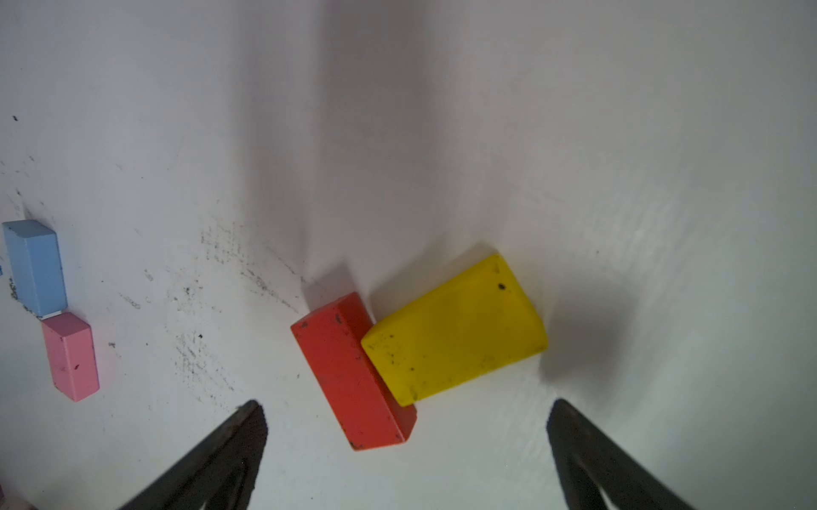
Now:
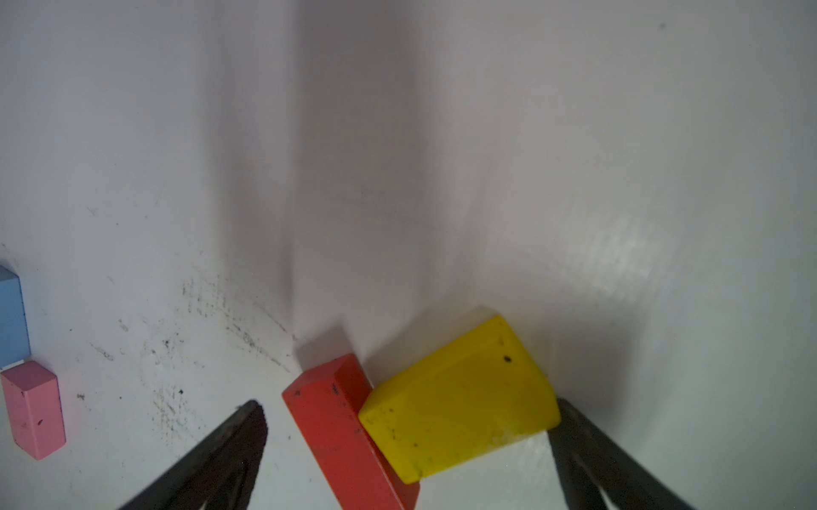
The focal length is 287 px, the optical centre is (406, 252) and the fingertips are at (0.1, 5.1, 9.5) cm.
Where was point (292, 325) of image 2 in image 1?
[301, 267]
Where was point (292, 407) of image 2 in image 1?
[299, 338]
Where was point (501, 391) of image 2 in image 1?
[493, 317]
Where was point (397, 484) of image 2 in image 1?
[394, 407]
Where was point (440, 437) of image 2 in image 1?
[436, 362]
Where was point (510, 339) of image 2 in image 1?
[505, 269]
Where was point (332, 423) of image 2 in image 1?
[335, 351]
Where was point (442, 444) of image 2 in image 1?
[437, 368]
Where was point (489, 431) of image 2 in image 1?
[481, 356]
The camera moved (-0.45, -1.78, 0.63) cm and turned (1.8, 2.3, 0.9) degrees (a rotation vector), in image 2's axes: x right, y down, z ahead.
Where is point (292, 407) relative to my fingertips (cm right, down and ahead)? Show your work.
In image 1: (299, 338)
Lens distortion: small, but non-square pixels can throw off triangulation
Estimated depth ~ 11.4 cm
Right of the camera ~ -4.5 cm
Down from the camera ~ 5.8 cm
Offset = (right, down, depth) - fingertips = (-4.5, 5.8, 11.4) - (0.1, 5.1, 9.5) = (-4.6, 0.7, 1.9) cm
Between the fingers? maybe
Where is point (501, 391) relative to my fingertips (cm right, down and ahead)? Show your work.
In image 1: (493, 317)
Lens distortion: small
With the camera's turn undone = (493, 317) rotated by (-1.8, -2.3, -0.9) degrees = (482, 324)
Parallax in y = 324 - 391 = -67 px
Pixels from centre = 324 - 252 = 72 px
Depth = (focal length * move down - pixels from centre * move ahead) / parallax = (287 * (-1.78) - 72 * 0.63) / (-67) = (-510.86 - 45.36) / (-67) = -556.22 / (-67) = 8.3 cm
Right of the camera ~ 2.8 cm
Down from the camera ~ 3.8 cm
Offset = (right, down, depth) - fingertips = (2.8, 3.8, 8.3) - (0.1, 5.1, 9.5) = (2.7, -1.3, -1.2) cm
Between the fingers? maybe
